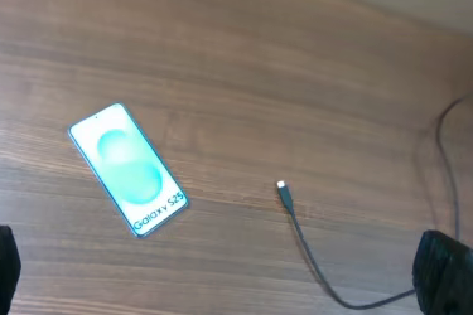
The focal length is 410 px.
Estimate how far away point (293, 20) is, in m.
0.646
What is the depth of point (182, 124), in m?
0.509
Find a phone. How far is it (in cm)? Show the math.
Position in the image: (135, 177)
Edges: (93, 115), (165, 221)
Span in the image = √((165 - 93)² + (221 - 115)²) = 128 px
Physical span ≈ 14.6 cm
Distance from the camera = focal length × physical span / span in the image = 410 × 14.6 / 128 = 46.8 cm
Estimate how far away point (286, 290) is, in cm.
46.1
